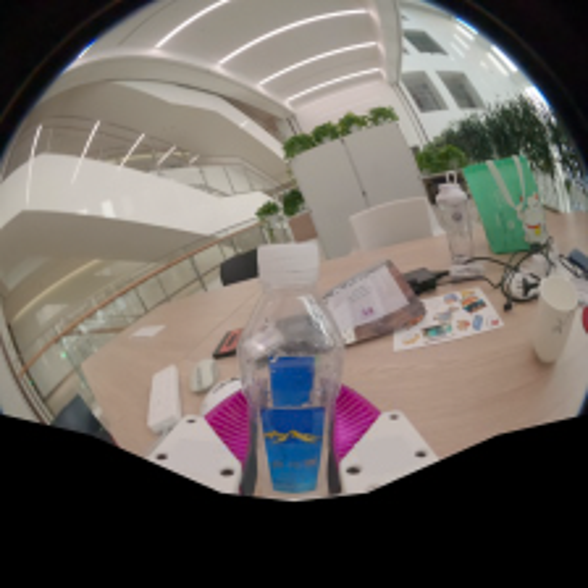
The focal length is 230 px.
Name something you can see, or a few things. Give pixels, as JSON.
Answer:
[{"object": "wooden table", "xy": [185, 329]}, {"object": "clear water bottle", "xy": [292, 395]}]

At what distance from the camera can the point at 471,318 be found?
31.5cm

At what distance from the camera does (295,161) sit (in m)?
2.645

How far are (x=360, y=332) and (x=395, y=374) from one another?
12.8 cm

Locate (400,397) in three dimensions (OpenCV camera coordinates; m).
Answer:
(0.138, 0.138, 0.256)

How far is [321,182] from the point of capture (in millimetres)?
2686

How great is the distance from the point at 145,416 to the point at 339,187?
2933 mm

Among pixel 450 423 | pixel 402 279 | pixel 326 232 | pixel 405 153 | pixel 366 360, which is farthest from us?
pixel 326 232

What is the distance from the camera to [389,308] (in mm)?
427

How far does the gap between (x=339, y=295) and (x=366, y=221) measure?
1.877ft

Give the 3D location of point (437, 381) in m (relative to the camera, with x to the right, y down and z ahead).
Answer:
(0.191, 0.121, 0.249)

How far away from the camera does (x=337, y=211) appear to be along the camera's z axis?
2801mm

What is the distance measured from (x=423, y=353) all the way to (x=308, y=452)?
0.276 m

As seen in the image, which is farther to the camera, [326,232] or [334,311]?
[326,232]

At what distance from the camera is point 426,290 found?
0.464 metres

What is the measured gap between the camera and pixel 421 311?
14.64 inches

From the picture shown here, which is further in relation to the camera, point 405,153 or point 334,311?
point 405,153

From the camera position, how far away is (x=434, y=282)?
0.453 meters
